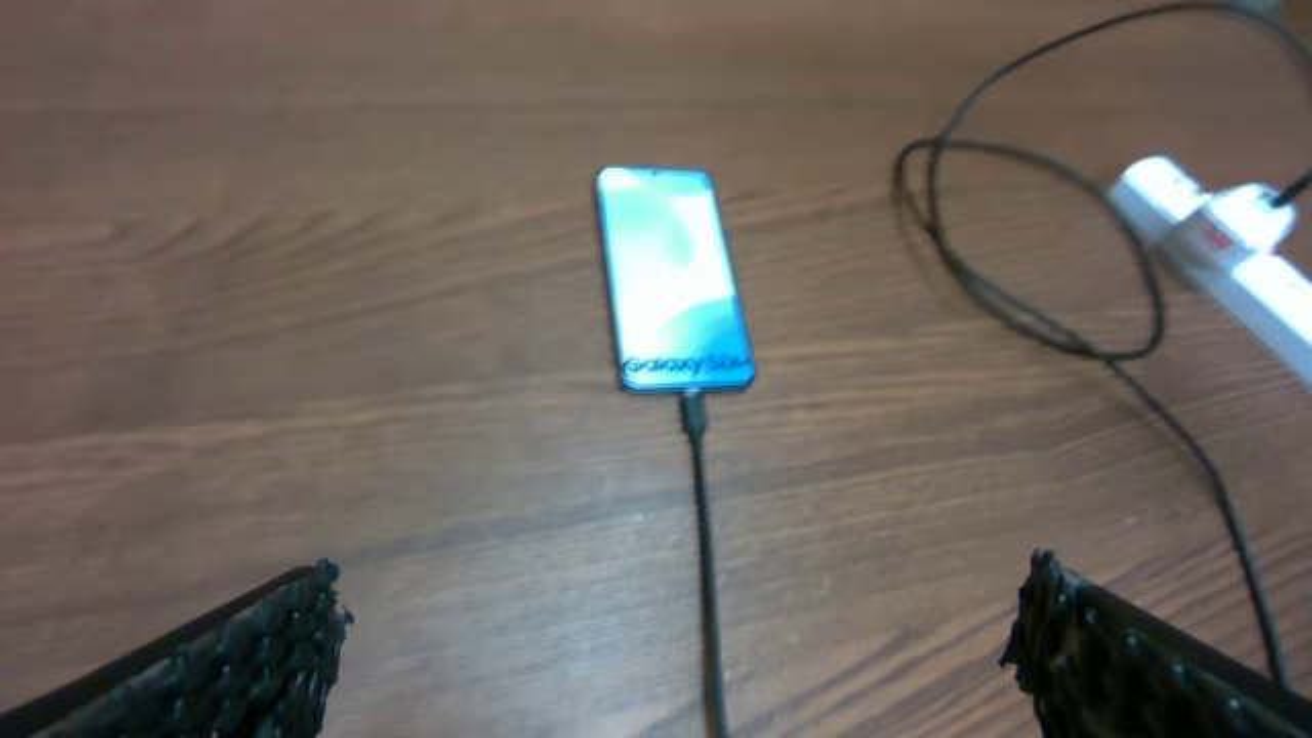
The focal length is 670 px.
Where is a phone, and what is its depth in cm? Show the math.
Position in the image: (677, 308)
Endpoints: (610, 286), (730, 270)
Size in pixels = sqrt((730 - 610)**2 + (286 - 270)**2) = 121 px
Real size ~ 7.4 cm
Depth = focal length * real size / size in pixels = 670 * 7.4 / 121 = 41.0 cm
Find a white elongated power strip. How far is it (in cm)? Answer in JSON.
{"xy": [1218, 232], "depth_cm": 46.4}
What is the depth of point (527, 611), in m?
0.292
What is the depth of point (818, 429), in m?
0.369
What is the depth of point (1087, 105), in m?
0.597
